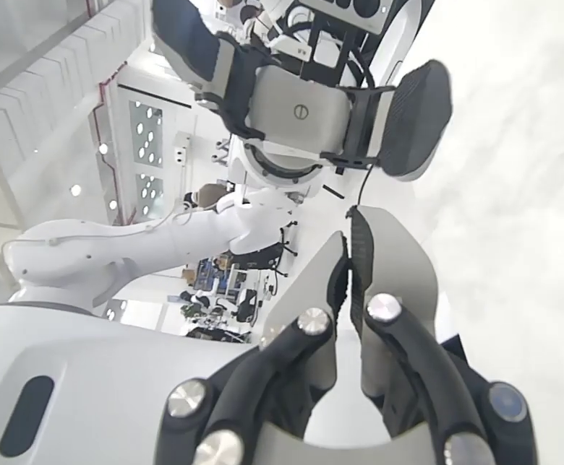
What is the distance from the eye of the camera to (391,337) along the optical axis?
0.246ft

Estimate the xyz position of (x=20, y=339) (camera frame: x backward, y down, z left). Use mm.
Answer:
(-403, 112, 261)

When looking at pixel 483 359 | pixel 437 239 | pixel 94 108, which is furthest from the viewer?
pixel 94 108

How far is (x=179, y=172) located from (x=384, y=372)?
251.56 inches

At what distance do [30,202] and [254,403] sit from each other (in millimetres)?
5734

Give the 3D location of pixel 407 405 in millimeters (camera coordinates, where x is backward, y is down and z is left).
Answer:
(-71, 41, -30)

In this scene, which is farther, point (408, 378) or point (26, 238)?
point (26, 238)

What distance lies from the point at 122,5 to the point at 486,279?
6.311m

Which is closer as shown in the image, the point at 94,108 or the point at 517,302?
the point at 517,302

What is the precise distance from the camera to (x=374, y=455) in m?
0.057

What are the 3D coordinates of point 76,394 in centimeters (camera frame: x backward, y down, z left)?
(-38.5, 16.8, 20.2)

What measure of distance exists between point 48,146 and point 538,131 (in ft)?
18.319

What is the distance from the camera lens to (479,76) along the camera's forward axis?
31.4 centimetres

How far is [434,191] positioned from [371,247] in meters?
0.305

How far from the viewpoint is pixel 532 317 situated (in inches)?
8.04

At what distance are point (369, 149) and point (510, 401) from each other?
0.490ft

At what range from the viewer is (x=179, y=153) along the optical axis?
6041 millimetres

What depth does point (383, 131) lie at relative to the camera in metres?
0.173

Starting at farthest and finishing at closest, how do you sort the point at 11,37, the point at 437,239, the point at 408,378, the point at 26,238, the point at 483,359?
the point at 11,37 > the point at 26,238 > the point at 437,239 > the point at 483,359 > the point at 408,378

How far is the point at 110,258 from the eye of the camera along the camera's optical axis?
21.84 inches

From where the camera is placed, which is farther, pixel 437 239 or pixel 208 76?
pixel 437 239

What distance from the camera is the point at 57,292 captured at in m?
0.515

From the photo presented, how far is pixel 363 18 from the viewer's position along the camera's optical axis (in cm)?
21.5
